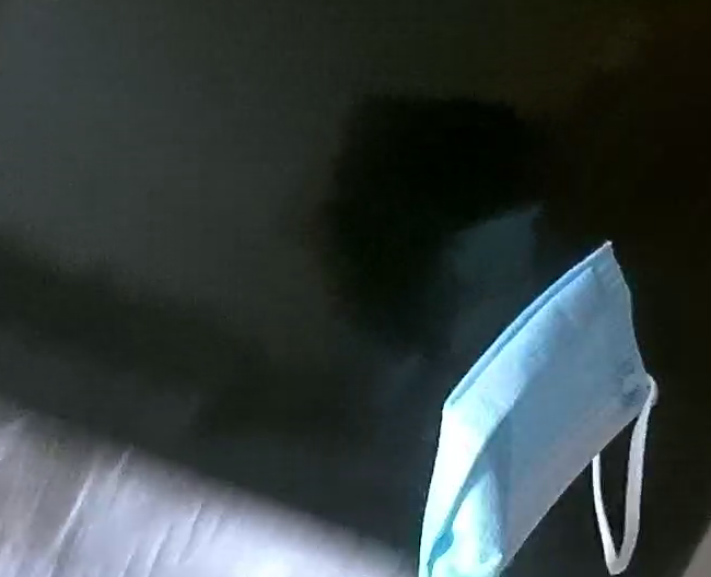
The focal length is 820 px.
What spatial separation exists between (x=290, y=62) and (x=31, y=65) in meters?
0.086

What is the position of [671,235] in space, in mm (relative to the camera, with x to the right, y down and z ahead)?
(100, -19, 246)

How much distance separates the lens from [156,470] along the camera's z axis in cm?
27.6

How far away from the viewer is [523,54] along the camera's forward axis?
237 mm

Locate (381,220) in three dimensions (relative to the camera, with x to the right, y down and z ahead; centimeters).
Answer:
(0.8, -2.1, 25.3)

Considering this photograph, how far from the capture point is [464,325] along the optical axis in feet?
0.845

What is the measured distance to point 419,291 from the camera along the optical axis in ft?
0.842

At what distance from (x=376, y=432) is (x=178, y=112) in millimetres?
124

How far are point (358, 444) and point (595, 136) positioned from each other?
12.8cm

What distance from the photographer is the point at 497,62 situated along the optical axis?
23.9cm

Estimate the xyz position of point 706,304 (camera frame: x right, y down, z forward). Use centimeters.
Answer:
(11.4, 0.3, 24.9)

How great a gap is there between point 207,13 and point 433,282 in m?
0.112

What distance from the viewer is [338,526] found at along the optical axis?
0.275m

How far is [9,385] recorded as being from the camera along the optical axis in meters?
0.274

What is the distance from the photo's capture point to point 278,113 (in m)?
0.247

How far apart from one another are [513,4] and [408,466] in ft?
0.508

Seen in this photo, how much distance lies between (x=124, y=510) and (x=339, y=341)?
103 mm

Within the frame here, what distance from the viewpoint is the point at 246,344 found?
0.266 m
